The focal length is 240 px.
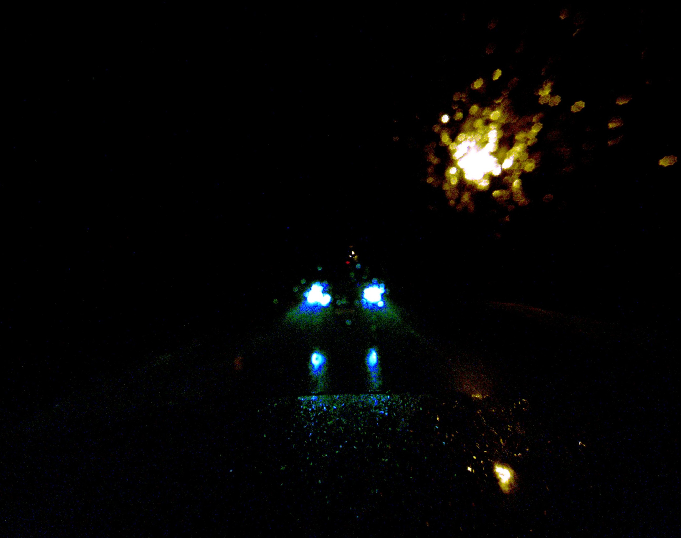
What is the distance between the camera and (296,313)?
897 cm

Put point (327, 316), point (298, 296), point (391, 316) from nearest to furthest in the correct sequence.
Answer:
point (327, 316), point (391, 316), point (298, 296)

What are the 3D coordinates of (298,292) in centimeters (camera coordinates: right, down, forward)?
(-299, 142, 1652)

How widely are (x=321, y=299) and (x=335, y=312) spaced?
1.56 feet

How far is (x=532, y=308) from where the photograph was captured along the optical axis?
28.8 feet

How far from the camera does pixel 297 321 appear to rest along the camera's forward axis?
7.41 metres

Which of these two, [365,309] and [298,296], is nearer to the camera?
[365,309]

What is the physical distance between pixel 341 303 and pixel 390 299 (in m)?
6.64

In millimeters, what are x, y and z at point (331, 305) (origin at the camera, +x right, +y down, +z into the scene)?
(-236, 813, 5694)

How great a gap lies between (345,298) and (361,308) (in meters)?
0.46

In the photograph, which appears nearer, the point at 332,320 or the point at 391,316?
the point at 332,320

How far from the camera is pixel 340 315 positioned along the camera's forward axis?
222 inches

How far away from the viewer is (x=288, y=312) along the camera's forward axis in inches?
353

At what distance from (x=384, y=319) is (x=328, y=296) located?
8.08 ft

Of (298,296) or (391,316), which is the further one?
(298,296)

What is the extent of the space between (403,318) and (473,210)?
413 inches

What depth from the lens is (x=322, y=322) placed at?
225 inches

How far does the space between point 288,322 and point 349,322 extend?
2.49 meters

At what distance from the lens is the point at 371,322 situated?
5.93 metres

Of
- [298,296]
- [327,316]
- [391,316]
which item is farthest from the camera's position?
[298,296]

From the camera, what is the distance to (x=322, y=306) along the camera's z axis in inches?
224

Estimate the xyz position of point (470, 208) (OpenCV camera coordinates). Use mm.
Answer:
(8051, -3954, 14993)

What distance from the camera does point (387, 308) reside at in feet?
30.4
